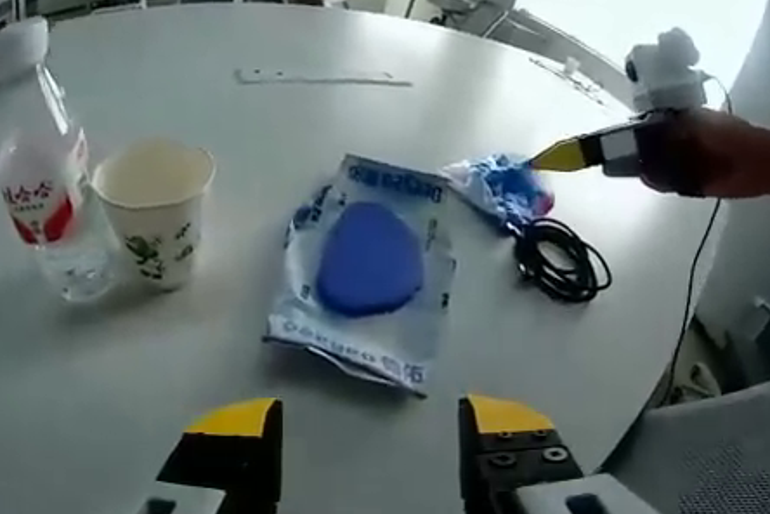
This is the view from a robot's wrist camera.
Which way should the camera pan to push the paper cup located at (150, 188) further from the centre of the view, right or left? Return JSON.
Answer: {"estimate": "right"}
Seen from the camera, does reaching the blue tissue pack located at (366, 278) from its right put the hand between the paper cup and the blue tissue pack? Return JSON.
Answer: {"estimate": "no"}
